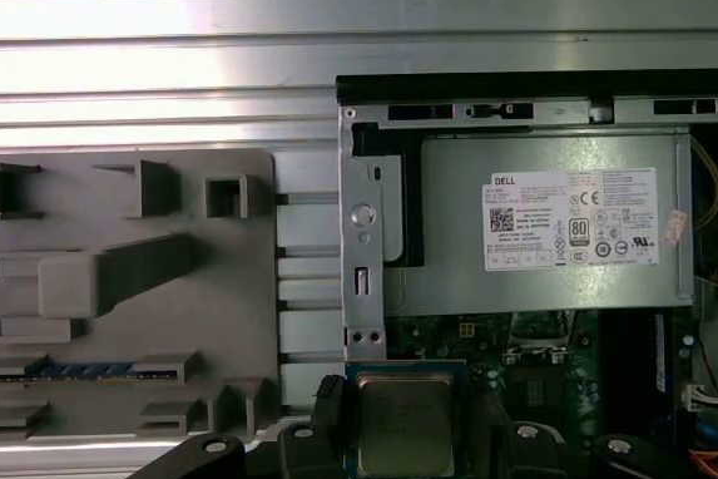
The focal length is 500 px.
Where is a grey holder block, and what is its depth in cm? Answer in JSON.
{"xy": [80, 285], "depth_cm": 22.3}
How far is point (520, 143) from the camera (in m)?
0.21
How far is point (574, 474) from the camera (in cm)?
9.7
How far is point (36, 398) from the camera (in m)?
0.36
